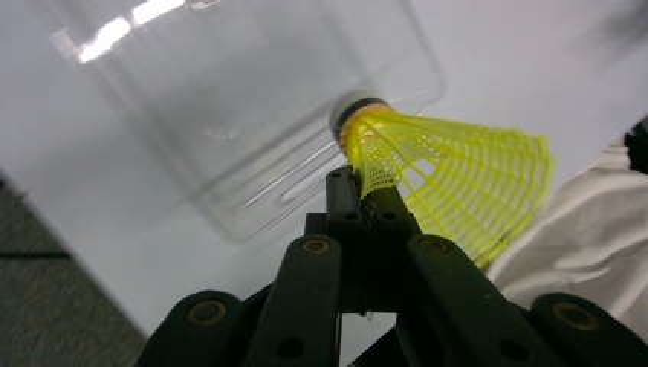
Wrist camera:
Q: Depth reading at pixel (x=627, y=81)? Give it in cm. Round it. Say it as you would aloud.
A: thirty-six centimetres
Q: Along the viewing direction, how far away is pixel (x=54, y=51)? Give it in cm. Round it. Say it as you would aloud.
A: twenty centimetres
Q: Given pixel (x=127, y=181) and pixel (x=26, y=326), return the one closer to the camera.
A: pixel (x=127, y=181)
